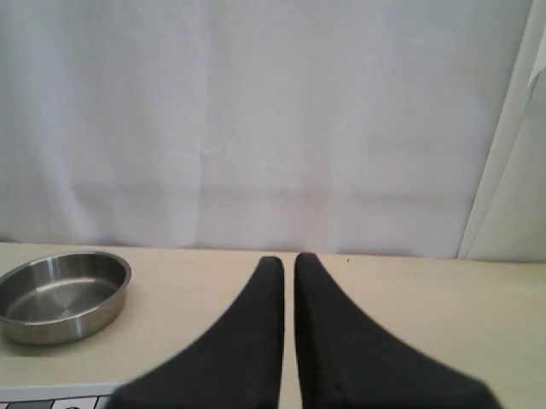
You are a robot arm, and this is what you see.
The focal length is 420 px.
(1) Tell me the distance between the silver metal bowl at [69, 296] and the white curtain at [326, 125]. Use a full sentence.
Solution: The segment joining the silver metal bowl at [69, 296] and the white curtain at [326, 125] has a length of 47.1 centimetres.
